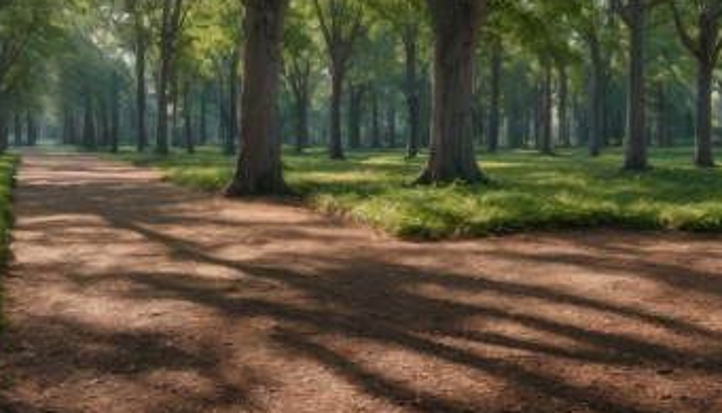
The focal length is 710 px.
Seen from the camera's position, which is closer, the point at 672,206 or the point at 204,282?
the point at 204,282

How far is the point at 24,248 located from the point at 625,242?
7.41m

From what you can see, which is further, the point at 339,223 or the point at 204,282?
the point at 339,223

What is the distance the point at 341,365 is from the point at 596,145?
109 feet

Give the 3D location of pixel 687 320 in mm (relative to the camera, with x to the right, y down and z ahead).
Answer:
(2447, 862, 5148)

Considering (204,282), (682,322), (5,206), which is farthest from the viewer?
(5,206)

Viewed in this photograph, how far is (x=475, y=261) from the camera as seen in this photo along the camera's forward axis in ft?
25.6

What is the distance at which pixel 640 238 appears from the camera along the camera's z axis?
29.6 ft

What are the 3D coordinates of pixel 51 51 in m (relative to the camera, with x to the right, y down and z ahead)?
(-13.62, -6.95, 32.95)

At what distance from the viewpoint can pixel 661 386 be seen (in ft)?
12.8

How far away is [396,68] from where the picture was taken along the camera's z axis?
166 feet

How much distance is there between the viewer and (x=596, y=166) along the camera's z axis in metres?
24.4

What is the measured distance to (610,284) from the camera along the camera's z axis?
6.41 meters

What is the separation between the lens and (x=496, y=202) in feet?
37.4

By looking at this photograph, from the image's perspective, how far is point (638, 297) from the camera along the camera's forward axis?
590cm

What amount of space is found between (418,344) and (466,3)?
11.8 meters

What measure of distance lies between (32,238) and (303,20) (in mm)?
25311

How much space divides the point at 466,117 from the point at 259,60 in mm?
4702

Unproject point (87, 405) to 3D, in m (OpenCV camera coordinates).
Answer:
(-1.44, 1.05, 4.09)

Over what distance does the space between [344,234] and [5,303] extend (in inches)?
183

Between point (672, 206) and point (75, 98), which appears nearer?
point (672, 206)

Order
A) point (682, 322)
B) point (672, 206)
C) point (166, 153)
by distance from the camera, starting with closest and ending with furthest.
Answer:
point (682, 322), point (672, 206), point (166, 153)

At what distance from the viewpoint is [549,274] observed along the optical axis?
6984 mm
